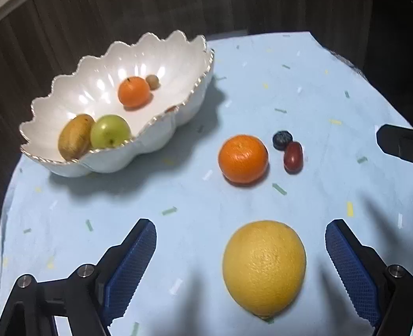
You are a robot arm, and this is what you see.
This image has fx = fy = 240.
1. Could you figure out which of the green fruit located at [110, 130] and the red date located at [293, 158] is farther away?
green fruit
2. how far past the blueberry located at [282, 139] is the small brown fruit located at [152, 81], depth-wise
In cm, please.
11.0
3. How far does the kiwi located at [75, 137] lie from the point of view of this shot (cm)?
26.4
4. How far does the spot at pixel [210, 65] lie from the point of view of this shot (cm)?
25.8
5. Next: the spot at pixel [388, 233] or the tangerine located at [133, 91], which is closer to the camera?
spot at pixel [388, 233]
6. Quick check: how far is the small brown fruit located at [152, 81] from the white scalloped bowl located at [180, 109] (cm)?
14.8
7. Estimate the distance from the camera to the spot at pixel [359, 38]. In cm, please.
59.3
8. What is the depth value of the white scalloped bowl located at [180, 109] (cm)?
22.6
